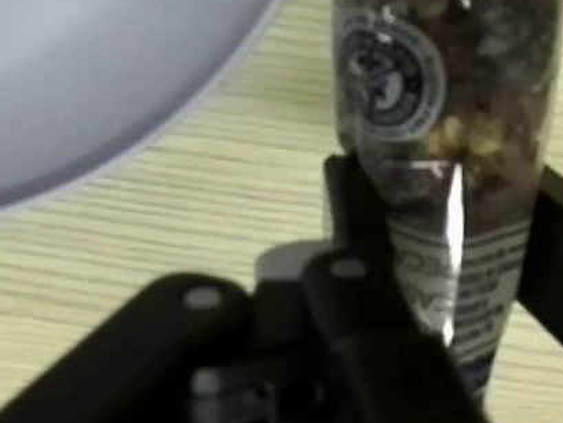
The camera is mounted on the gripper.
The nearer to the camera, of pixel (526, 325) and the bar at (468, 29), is the bar at (468, 29).
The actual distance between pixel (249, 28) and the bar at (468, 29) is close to 9.3 centimetres.
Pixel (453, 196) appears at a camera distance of 14.6 centimetres.
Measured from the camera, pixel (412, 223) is 14.9 centimetres away.
